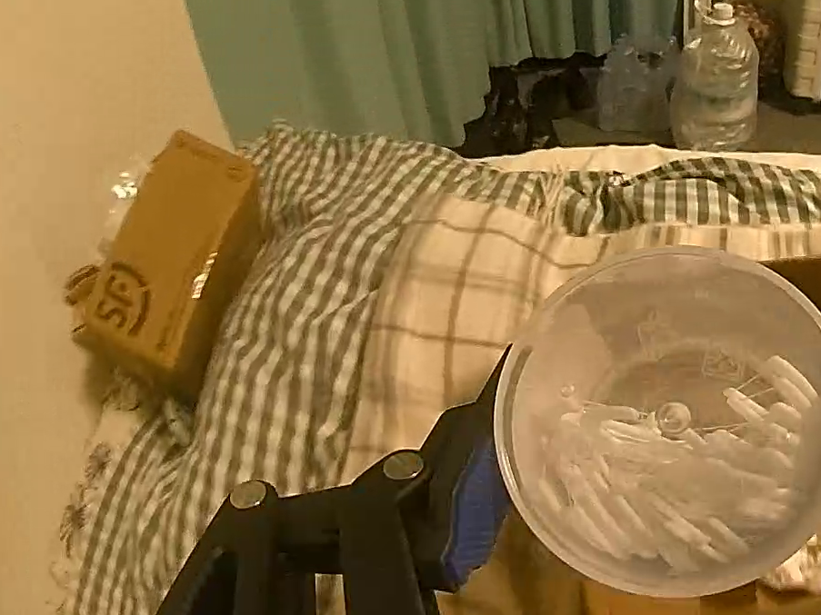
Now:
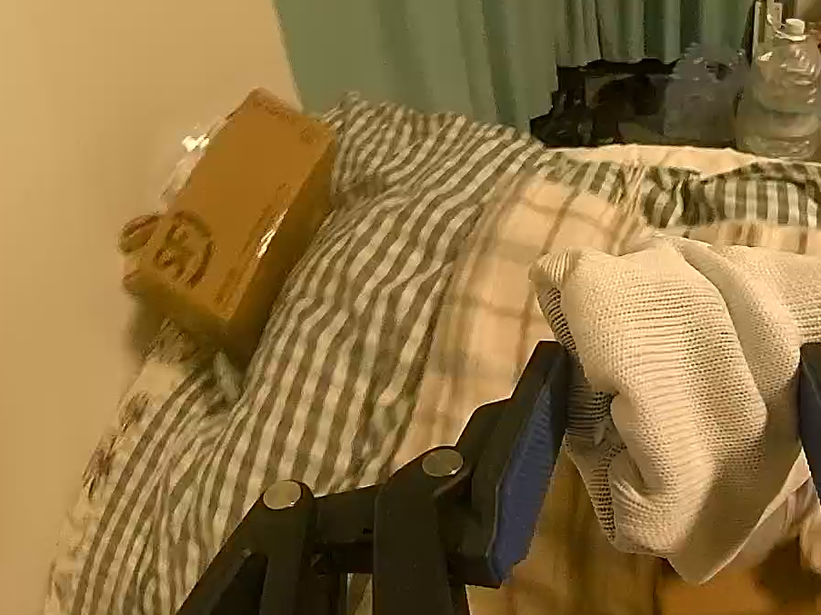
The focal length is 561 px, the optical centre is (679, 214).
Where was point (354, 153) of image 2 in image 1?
[281, 182]
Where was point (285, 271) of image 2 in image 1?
[221, 310]
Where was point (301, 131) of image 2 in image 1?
[225, 168]
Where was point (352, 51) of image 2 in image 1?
[278, 73]
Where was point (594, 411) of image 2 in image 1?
moved
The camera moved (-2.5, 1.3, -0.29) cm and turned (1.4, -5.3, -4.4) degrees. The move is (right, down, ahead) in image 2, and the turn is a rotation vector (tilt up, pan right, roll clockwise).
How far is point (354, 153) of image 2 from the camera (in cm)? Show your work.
In image 1: (281, 182)
Lens distortion: too large to triangulate
Depth by eye ≈ 52.6 cm
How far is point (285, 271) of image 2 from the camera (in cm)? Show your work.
In image 1: (221, 310)
Lens distortion: too large to triangulate
Depth by eye ≈ 37.7 cm
